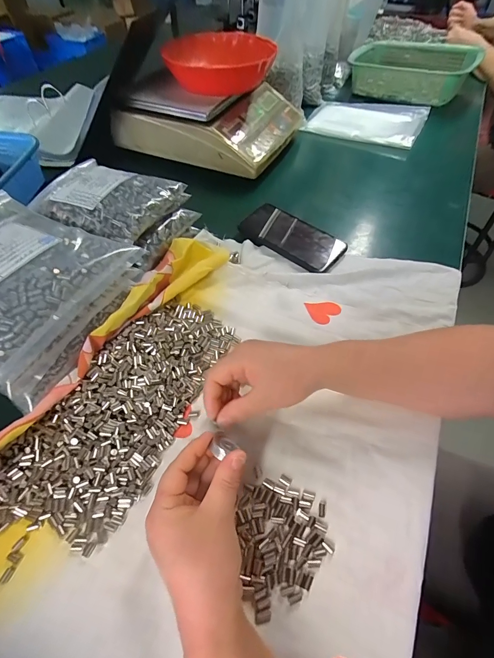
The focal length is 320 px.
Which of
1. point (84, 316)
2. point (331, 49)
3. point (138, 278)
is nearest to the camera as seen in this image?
point (84, 316)

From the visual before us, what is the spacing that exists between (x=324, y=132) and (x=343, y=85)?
34.7cm

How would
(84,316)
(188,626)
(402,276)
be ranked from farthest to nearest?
1. (402,276)
2. (84,316)
3. (188,626)

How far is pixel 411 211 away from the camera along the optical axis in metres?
0.56

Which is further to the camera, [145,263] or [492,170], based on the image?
[492,170]

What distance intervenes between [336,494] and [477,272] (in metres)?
1.56

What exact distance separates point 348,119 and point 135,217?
2.078 feet

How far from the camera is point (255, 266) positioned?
0.49 metres

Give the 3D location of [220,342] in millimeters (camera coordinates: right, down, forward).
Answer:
(-32, 18, 394)

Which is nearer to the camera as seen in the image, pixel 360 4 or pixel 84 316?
pixel 84 316

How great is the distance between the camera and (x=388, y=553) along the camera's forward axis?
0.866 ft

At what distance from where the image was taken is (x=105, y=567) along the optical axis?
0.848 feet

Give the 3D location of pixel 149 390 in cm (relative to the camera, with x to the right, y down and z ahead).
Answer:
(-10.5, 6.7, 34.6)

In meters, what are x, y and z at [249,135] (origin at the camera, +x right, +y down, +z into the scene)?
(0.004, -0.358, 0.608)

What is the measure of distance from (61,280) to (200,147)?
0.41 meters

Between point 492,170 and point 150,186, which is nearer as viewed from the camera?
point 150,186

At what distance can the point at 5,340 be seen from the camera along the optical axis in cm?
28.0

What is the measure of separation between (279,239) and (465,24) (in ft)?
3.75

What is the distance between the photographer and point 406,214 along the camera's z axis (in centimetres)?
55.8

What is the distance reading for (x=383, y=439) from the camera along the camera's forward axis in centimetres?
32.2

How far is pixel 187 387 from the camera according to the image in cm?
35.7

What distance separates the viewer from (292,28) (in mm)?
739

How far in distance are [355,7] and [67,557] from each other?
4.404ft
